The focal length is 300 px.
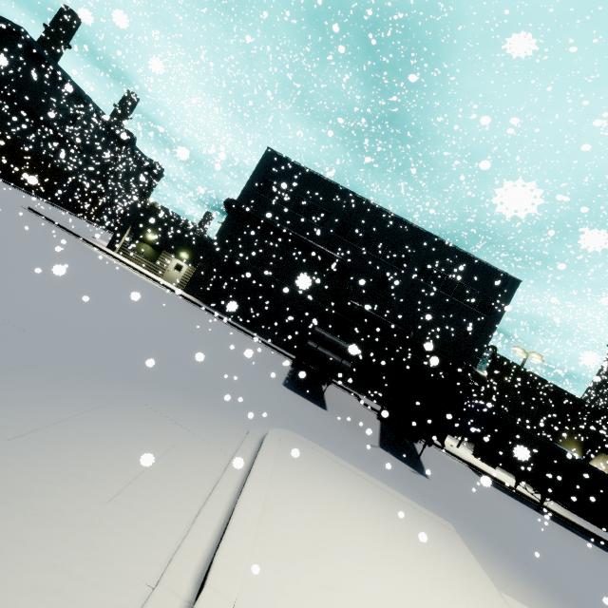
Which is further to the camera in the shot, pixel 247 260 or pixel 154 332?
pixel 247 260

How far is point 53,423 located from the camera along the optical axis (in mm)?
4242

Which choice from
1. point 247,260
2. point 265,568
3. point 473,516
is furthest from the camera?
point 247,260

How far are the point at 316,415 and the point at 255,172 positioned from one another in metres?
22.6

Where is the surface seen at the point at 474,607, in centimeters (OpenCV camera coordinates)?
(278, 495, 495)

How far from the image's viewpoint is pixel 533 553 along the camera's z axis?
33.6ft

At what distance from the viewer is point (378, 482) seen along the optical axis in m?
7.92

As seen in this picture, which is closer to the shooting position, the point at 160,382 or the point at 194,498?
the point at 194,498

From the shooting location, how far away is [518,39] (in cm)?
167

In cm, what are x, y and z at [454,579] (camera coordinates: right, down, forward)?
(270, 493, 545)

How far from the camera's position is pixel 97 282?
13.7 metres

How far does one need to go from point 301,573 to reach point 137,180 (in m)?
70.4

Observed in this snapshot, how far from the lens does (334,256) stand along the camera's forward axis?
25.4m

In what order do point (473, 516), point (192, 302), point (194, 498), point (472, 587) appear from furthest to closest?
point (192, 302)
point (473, 516)
point (472, 587)
point (194, 498)

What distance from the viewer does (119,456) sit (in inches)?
169

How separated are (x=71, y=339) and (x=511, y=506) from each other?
67.6ft

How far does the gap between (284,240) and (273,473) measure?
23.0 metres

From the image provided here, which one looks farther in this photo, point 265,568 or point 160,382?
point 160,382

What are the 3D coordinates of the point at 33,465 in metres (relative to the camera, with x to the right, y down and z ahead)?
(-3.08, 1.83, 3.46)

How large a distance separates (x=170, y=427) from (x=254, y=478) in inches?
75.7

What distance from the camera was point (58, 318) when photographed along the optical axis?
771 centimetres

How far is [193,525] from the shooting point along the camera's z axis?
3768mm

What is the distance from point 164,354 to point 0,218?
561 inches
